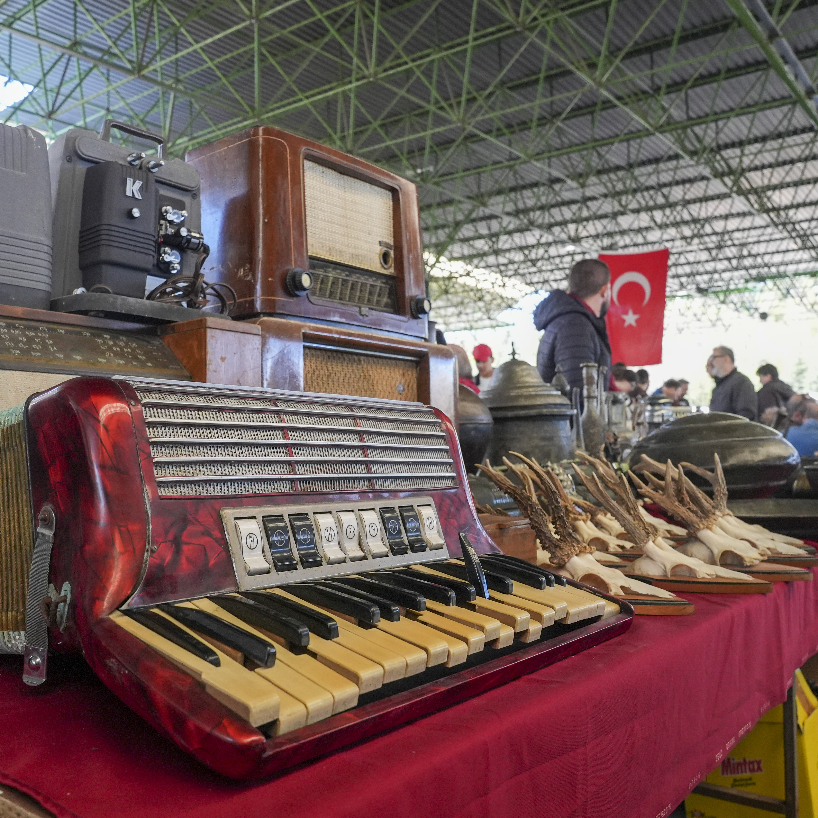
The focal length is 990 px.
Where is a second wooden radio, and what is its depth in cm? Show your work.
Pixel: (311, 234)
Opposite edges: (186, 156), (429, 306)
Apparent size = √((429 − 186)² + (306 − 156)²) = 286 px
True size ≈ 38.0 cm
Distance = focal length × true size ÷ apparent size = 990 × 38.0 ÷ 286 = 131.5 cm
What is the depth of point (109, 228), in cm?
112.6
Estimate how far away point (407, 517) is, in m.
0.87
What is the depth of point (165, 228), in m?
1.19
